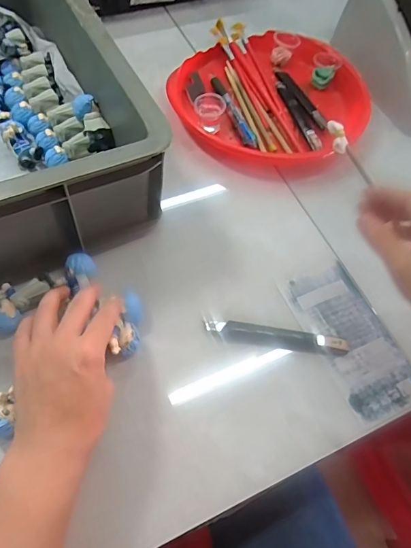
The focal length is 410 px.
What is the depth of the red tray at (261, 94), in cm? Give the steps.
Opposite edges: (165, 85), (371, 115)
Real size across the line of sight ≈ 27.3 cm
Size in the image = sqrt((371 - 165)^2 + (115 - 85)^2) = 208 px
Distance = focal length * real size / size in the image = 410 * 27.3 / 208 = 53.8 cm
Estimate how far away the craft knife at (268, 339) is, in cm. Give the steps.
Opposite edges: (205, 328), (349, 348)
Real size across the line of sight ≈ 13.9 cm
Size in the image = sqrt((349 - 205)^2 + (348 - 328)^2) = 145 px
Distance = focal length * real size / size in the image = 410 * 13.9 / 145 = 39.3 cm
